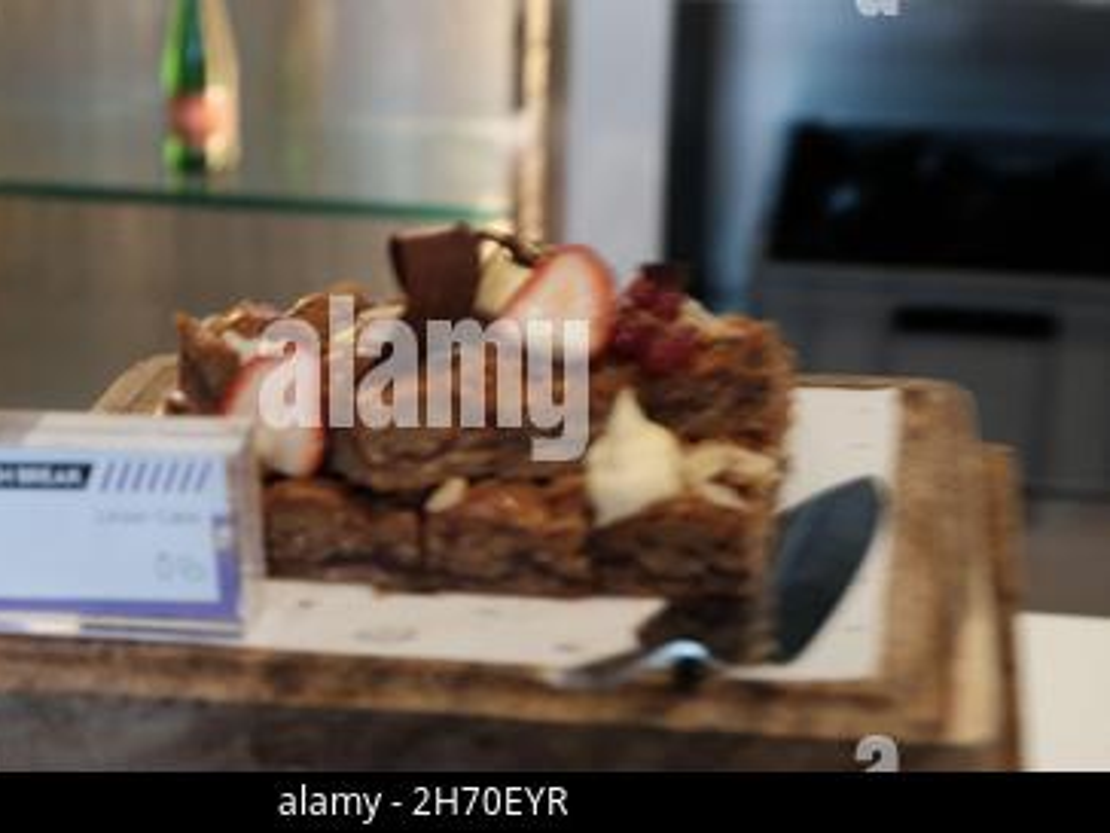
depth reading for the chocolate cake	997 millimetres.
the label card at pixel (93, 520) depth from viewpoint	929 millimetres.
the wooden tray at pixel (474, 700) camera depth	915 millimetres.
sensor-to-spot at pixel (425, 349) distance	1029 millimetres.
the spot at pixel (117, 535) z-depth	929 millimetres.
the spot at pixel (370, 547) observed depth	982 millimetres.
distance from camera to the spot at pixel (913, 495)	1044 millimetres.
